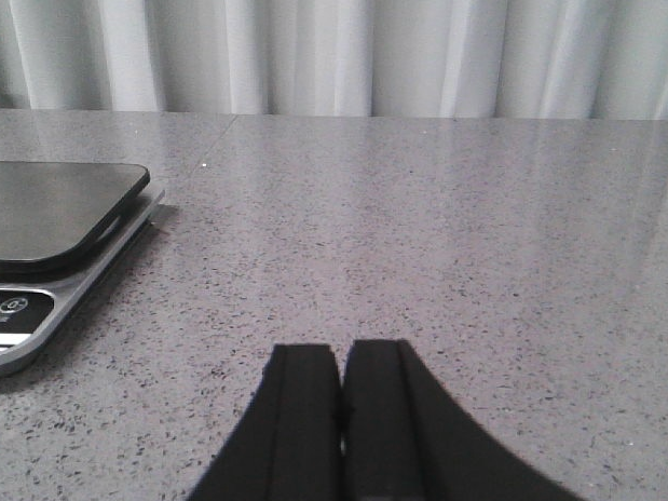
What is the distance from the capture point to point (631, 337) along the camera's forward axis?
0.904 ft

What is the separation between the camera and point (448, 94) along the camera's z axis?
68.2 centimetres

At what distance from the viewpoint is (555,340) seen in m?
0.272

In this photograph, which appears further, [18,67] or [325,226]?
[18,67]

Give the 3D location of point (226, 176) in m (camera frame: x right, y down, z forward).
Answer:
(-0.097, -0.066, 0.474)

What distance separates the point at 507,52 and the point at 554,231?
37.8cm

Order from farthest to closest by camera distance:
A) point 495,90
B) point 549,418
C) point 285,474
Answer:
point 495,90 → point 549,418 → point 285,474

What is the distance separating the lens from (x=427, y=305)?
0.975 feet

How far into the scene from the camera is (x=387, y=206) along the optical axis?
16.53 inches

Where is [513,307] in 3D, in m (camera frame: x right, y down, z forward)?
(0.099, 0.031, 0.298)

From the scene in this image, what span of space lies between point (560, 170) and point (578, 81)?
226 mm

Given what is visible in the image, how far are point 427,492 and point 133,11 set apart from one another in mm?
693

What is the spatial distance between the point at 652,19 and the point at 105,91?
68.8cm

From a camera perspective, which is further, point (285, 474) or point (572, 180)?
point (572, 180)

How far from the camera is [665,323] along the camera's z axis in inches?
11.28

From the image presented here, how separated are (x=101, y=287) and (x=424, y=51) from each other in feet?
1.711

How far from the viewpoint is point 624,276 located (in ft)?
1.078

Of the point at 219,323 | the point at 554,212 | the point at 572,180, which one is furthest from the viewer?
the point at 572,180

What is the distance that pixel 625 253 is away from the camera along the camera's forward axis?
14.00 inches

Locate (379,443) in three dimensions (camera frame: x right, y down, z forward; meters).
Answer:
(0.007, 0.029, 0.081)

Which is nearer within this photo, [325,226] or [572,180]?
[325,226]

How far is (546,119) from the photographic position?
0.670m

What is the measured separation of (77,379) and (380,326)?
14.6cm
